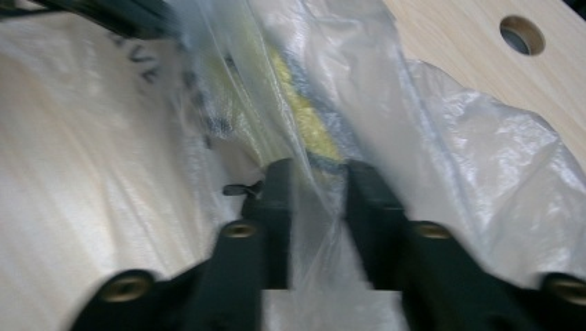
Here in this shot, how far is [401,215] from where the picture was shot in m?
0.076

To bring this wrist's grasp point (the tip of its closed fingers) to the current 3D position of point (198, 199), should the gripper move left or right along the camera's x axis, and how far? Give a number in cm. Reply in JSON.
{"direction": "left", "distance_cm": 7.0}

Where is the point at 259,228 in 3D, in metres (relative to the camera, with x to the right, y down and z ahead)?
(-0.008, 0.015, 0.071)

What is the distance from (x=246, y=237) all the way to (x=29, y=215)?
7.19 inches

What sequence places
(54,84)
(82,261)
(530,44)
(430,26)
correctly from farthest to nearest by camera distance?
(530,44) > (430,26) > (54,84) > (82,261)

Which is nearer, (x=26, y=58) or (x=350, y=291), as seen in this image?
(x=350, y=291)

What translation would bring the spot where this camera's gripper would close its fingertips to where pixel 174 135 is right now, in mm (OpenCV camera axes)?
(-90, -27, 94)

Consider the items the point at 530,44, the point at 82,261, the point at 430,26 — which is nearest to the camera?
the point at 82,261

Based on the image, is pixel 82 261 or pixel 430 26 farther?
pixel 430 26

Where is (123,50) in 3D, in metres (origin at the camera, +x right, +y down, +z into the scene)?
(-0.124, -0.085, 0.220)

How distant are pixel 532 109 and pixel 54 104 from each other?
38.2cm

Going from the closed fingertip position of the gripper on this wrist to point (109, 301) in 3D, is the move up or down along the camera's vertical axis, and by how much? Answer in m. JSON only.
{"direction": "down", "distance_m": 0.019}

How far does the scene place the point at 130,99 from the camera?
0.686 ft

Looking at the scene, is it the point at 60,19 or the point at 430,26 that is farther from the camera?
the point at 430,26

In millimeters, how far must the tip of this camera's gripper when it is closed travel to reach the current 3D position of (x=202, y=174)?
111

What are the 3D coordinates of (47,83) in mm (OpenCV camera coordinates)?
(-167, -56, 203)

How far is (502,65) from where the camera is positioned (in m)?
0.278

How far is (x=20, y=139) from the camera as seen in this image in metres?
0.189

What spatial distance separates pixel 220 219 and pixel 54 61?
0.533 ft

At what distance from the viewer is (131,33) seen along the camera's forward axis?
0.148 m

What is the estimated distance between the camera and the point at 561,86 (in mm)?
282

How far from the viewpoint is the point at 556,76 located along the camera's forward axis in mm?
285

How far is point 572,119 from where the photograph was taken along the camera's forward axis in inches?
10.69

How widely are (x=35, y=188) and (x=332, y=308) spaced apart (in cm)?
19.6

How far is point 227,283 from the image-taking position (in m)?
0.055

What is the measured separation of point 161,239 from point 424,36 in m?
0.275

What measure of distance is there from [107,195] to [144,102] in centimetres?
6.8
